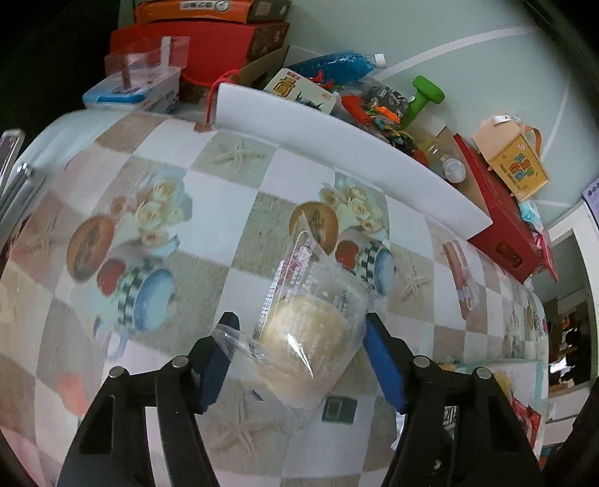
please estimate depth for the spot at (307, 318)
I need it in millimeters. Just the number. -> 110
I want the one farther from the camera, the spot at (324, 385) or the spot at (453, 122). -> spot at (453, 122)
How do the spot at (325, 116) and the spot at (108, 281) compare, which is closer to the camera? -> spot at (108, 281)
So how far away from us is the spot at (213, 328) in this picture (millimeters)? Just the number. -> 127
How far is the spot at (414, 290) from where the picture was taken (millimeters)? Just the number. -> 191
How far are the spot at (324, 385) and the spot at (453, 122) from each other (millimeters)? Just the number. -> 609
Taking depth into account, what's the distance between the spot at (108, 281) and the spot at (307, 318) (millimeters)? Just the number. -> 130
